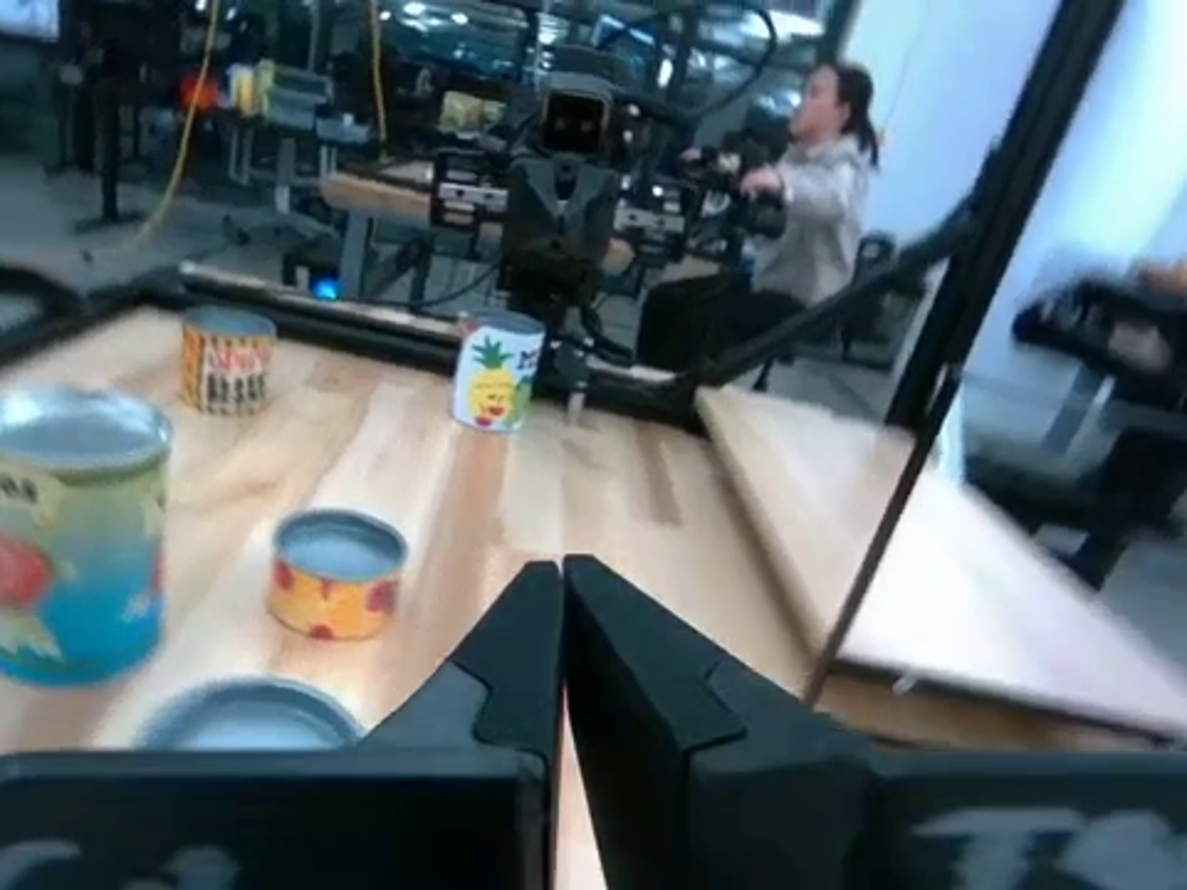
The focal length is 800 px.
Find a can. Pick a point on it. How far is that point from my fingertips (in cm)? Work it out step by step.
Where the fingertips would meet: at (556, 594), depth ≈ 11.0 cm
Can: at (70, 443), depth ≈ 28.9 cm
Ahead = object depth - fingertip depth = 28.9 - 11.0 = 17.9 cm
Right of the fingertips ≈ -15.9 cm
Down from the fingertips ≈ -2.3 cm
Distance = √(ahead² + right² + down²) = √(17.9² + (-15.9)² + (-2.3)²) = 24.1 cm
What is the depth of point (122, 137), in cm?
400.9
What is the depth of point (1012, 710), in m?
0.370
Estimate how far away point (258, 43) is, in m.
3.762
